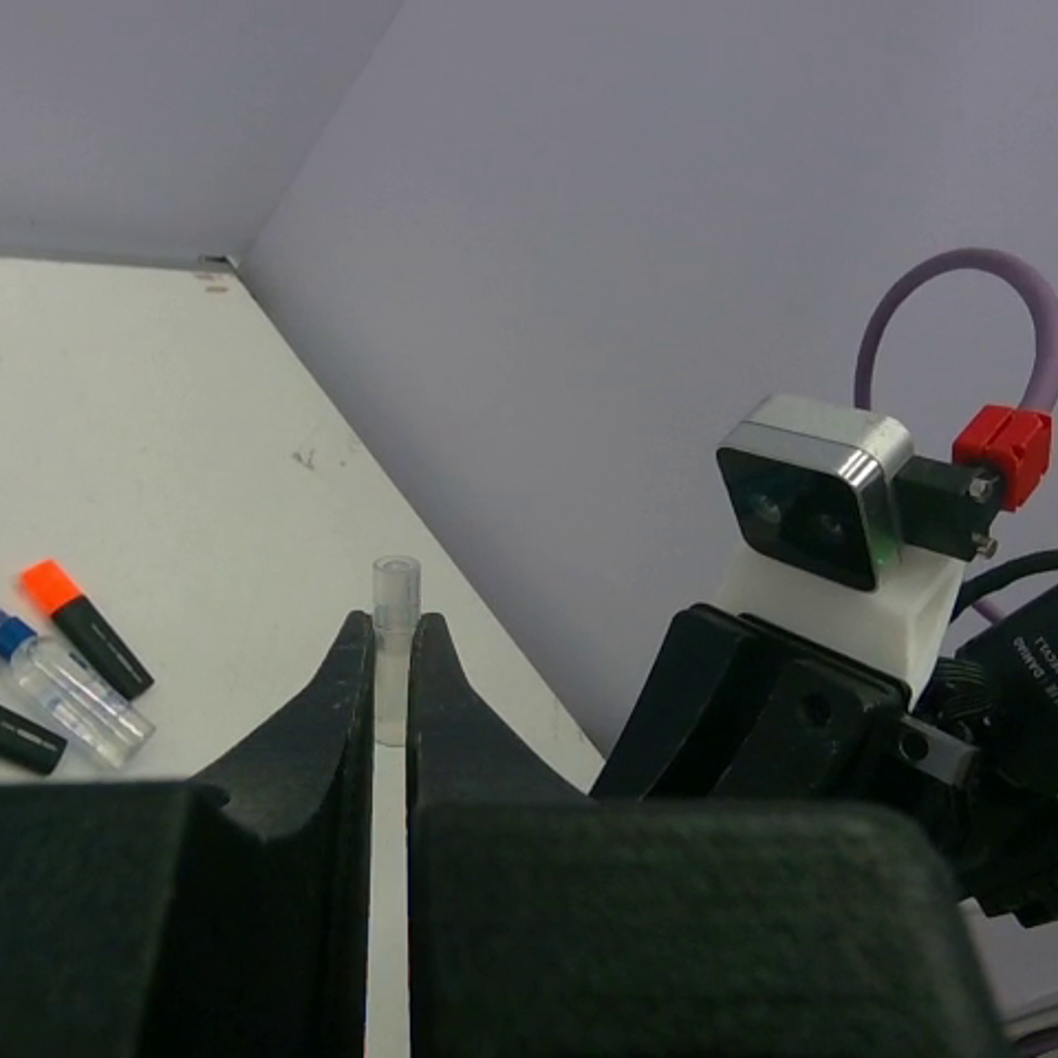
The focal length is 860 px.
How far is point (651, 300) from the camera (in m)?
0.76
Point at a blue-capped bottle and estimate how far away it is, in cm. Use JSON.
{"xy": [51, 673], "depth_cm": 49.1}
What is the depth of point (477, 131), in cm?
82.0
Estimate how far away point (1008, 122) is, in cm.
59.8
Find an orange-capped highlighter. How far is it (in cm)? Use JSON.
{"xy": [51, 585], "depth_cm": 53.9}
